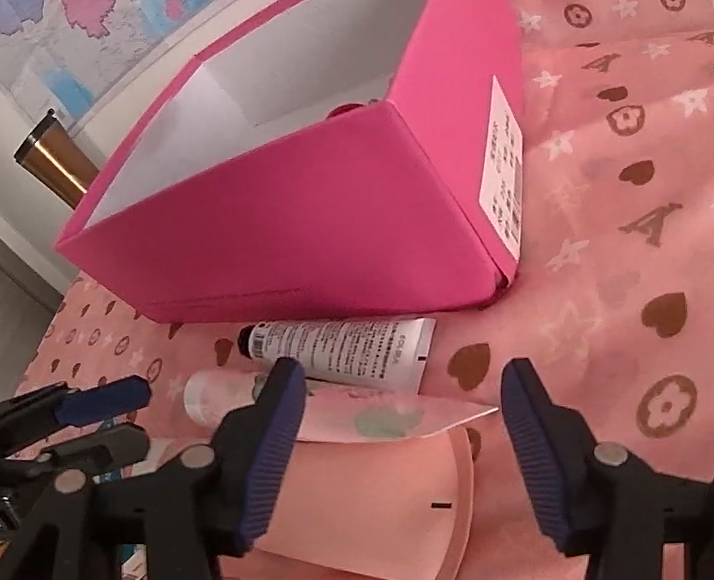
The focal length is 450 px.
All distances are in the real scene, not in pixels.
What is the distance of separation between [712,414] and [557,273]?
0.08 meters

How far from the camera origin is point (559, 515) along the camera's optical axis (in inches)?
2.63

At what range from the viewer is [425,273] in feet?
0.57

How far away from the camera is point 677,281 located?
137mm

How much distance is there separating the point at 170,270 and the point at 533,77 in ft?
0.84

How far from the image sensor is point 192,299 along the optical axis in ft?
0.89

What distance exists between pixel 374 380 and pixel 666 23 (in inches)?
12.52

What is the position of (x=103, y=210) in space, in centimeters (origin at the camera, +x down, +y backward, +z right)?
(-5.8, -31.3, -20.2)

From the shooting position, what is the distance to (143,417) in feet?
0.92

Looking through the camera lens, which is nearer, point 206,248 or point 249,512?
point 249,512

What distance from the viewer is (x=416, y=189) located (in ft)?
0.44

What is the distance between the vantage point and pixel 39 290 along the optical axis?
4.175 ft

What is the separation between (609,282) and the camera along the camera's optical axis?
0.505 feet

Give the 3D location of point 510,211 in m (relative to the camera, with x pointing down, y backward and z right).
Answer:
(-0.033, -0.181, 0.065)

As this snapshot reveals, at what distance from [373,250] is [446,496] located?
0.09 meters

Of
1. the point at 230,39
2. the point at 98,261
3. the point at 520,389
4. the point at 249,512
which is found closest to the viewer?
the point at 249,512

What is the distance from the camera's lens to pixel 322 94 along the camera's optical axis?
396 millimetres

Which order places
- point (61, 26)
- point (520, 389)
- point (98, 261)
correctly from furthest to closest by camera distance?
point (61, 26)
point (98, 261)
point (520, 389)

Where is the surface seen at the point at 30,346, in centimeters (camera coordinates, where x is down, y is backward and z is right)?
(21.1, -123.3, -111.5)

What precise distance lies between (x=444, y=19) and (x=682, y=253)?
5.07 inches

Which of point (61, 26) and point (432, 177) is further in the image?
point (61, 26)

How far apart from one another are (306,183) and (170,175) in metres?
0.28

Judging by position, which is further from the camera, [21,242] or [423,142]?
[21,242]
